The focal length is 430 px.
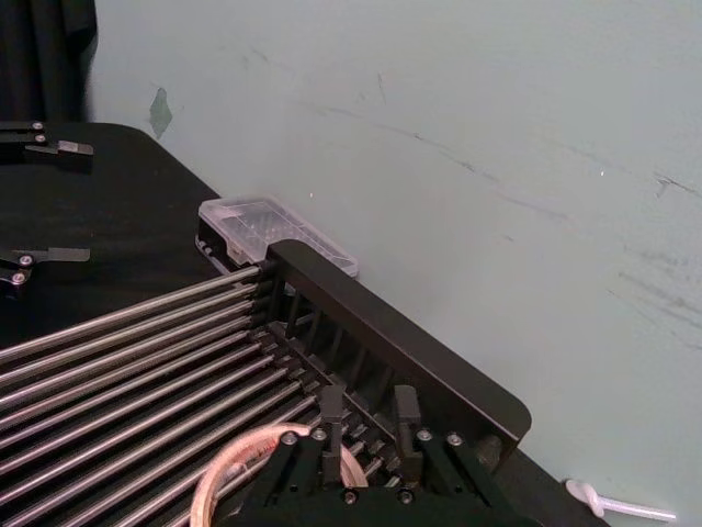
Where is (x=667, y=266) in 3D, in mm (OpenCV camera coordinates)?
(187, -2, 256)

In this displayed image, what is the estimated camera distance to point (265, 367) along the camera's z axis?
33.2cm

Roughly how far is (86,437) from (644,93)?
1.252ft

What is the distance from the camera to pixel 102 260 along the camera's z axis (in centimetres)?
40.4

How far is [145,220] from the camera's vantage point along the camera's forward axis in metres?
0.482

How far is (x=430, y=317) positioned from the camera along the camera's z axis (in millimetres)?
387

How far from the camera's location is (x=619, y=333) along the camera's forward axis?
0.925 ft

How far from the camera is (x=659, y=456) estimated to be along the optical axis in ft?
0.925

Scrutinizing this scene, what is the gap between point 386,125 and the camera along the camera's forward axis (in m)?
0.374

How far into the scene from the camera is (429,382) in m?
0.259

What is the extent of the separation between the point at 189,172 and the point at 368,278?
0.341 meters

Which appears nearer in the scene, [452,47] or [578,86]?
[578,86]

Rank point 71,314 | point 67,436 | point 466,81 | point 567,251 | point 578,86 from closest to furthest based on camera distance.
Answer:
point 67,436
point 578,86
point 567,251
point 466,81
point 71,314

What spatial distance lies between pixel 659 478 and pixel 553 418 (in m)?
0.071

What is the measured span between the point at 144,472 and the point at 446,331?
25.0 centimetres

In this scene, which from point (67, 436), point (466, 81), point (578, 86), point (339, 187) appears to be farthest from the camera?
point (339, 187)

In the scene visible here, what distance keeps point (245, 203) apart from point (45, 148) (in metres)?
0.210

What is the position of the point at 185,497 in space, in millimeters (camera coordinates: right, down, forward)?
(-94, 128, 240)

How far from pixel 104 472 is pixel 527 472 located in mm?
286

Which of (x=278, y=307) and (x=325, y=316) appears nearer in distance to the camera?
(x=325, y=316)

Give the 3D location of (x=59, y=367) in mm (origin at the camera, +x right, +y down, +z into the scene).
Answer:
(-168, 56, 244)

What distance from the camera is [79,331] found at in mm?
231

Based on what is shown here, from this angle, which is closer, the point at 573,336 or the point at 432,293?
the point at 573,336
